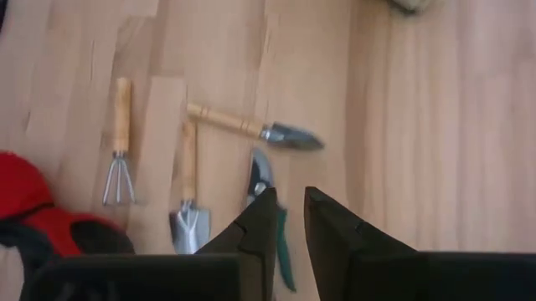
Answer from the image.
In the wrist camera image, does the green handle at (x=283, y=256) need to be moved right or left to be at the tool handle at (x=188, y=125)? left
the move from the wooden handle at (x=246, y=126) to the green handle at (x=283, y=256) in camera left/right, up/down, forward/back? 43 mm to the right, 149 mm down and 13 mm back
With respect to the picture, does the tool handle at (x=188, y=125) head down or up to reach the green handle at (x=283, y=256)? down
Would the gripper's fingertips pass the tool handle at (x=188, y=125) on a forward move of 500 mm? yes
